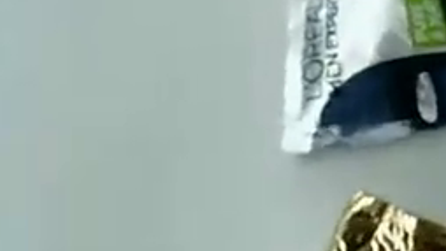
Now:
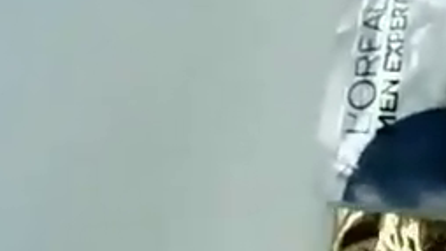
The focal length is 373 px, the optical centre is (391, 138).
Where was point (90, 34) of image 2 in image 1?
[87, 85]
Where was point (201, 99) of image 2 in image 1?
[190, 108]
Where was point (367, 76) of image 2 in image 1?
[315, 56]
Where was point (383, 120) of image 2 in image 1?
[332, 84]
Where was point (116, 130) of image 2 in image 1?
[125, 152]
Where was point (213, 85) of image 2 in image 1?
[198, 94]
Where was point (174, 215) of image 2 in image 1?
[183, 203]
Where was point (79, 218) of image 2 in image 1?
[104, 233]
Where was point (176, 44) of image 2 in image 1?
[162, 73]
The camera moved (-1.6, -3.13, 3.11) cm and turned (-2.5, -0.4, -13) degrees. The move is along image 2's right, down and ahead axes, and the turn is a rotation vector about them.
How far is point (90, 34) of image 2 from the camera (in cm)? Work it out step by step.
In image 1: (87, 85)
Lens distortion: too large to triangulate
Depth ≈ 17.2 cm
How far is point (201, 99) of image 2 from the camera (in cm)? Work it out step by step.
In image 1: (190, 108)
Lens distortion: too large to triangulate
Depth ≈ 15.1 cm
